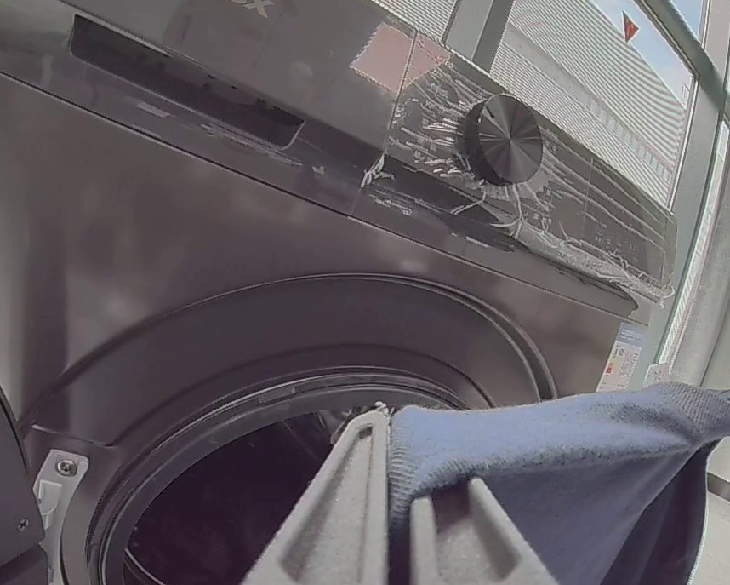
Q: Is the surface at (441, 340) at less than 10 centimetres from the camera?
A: no
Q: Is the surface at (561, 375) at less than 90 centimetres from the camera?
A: yes
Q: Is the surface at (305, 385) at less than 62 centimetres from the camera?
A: yes
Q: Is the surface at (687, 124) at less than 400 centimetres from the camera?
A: yes
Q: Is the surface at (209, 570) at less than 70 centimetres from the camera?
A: yes
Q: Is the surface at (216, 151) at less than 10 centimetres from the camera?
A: no
